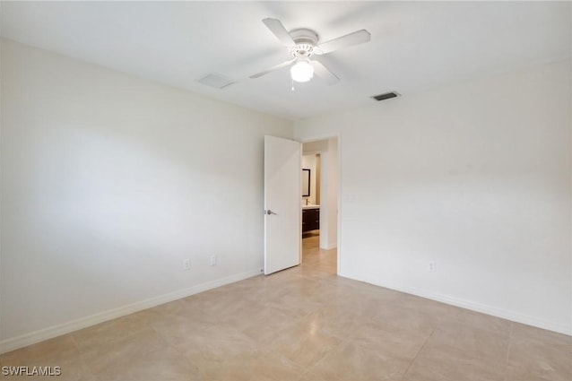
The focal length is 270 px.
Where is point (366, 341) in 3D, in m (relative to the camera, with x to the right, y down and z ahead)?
(0.66, 1.25, 2.23)

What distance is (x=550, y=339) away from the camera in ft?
7.42

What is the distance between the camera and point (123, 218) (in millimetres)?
2660

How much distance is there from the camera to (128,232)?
8.85 ft

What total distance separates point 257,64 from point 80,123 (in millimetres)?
1670

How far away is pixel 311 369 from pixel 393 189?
230cm

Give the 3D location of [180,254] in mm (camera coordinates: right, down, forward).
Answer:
(-1217, 737, 3110)

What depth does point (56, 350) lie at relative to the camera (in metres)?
2.09

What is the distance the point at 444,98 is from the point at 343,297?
98.9 inches

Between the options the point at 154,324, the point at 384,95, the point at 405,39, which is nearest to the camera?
the point at 405,39

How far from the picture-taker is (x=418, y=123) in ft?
10.5

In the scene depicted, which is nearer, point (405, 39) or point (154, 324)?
point (405, 39)

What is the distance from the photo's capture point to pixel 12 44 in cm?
209

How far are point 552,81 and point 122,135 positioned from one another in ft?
13.2

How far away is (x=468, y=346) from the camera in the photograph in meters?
2.16

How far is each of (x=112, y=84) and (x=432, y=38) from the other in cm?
282

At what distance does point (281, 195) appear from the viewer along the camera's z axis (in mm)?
4109

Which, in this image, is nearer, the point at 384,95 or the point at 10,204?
the point at 10,204

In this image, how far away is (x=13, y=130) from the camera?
209 centimetres

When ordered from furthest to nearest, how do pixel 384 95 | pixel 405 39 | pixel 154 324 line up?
pixel 384 95 → pixel 154 324 → pixel 405 39

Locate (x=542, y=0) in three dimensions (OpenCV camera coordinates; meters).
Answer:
(1.55, -1.14, 1.62)

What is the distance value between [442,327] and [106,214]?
10.8 ft

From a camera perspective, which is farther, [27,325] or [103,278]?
[103,278]
